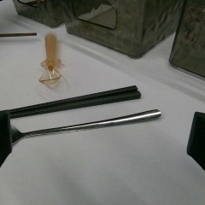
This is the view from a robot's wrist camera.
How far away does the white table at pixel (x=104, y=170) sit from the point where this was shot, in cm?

15 cm or so.

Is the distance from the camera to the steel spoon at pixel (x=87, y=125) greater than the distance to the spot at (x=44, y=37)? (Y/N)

N

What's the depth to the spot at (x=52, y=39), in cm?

It's about 29 cm away.

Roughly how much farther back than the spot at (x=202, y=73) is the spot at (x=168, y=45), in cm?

Something like 5 cm.

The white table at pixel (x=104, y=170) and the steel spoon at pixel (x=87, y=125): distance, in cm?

About 5 cm apart.

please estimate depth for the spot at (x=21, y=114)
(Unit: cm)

19 cm, roughly.

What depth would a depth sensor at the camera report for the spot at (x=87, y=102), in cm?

20 cm or so.

